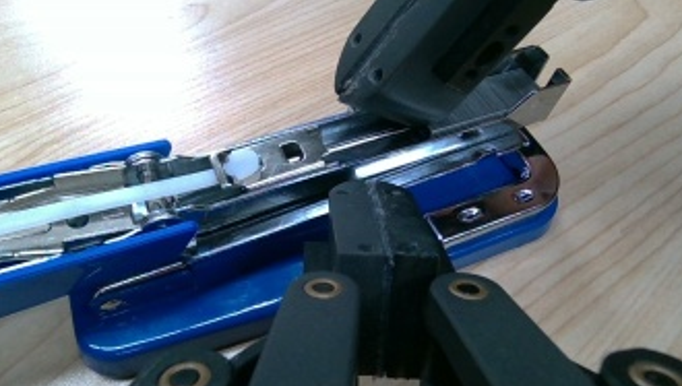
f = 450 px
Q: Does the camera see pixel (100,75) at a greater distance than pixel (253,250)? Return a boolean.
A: true
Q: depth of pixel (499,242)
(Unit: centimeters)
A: ~12.3 cm
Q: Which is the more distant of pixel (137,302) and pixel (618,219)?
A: pixel (618,219)
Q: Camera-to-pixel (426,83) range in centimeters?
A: ~9.3 cm
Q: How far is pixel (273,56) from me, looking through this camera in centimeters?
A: ~17.2 cm
